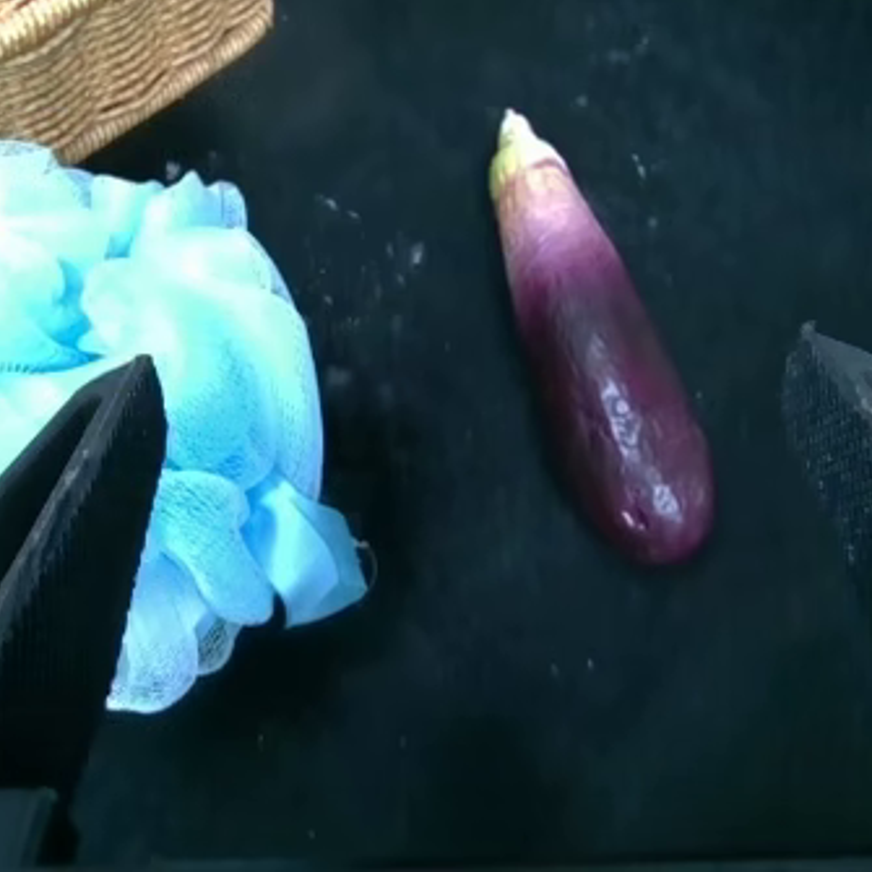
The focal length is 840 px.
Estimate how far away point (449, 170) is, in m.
0.312
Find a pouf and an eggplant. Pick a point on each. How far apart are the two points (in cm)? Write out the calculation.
Pouf: at (3, 417), depth ≈ 15.5 cm
Eggplant: at (602, 381), depth ≈ 25.5 cm
Gap across the image ≈ 13.4 cm
Depth gap = 25.5 − 15.5 = 10.0 cm
Straight-line distance = √(gap across the image² + depth gap²) = √(13.4² + 10.0²) = 16.7 cm
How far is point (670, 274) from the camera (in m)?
0.311
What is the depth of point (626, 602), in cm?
26.4
